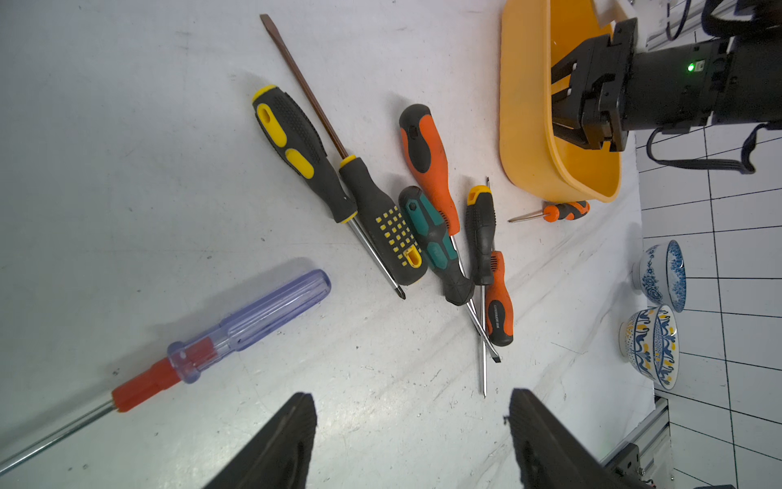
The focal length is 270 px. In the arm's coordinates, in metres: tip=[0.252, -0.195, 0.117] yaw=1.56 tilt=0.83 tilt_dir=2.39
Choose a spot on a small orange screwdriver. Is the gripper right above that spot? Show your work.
Small orange screwdriver: at (568, 211)
Spot straight below the gripper: (308, 343)
Offset right in the picture ≈ 0.305 m
Offset up in the picture ≈ 0.113 m
Picture right, in the arm's axes = (cos(yaw), sin(yaw)) = (cos(1.56), sin(1.56)) = (0.011, 1.000)
Picture up, in the arm's axes = (-sin(yaw), cos(yaw)) = (-1.000, 0.011)
Move = offset right × picture right + offset up × picture up = 0.305 × (0.011, 1.000) + 0.113 × (-1.000, 0.011) = (-0.110, 0.306) m
Goal = tip + move = (0.252, -0.195) + (-0.110, 0.306) = (0.142, 0.111) m
Distance to move = √((-0.110)² + 0.306²) = 0.325 m
Lined up (within 0.02 m)? 0.325 ≥ 0.02, so no
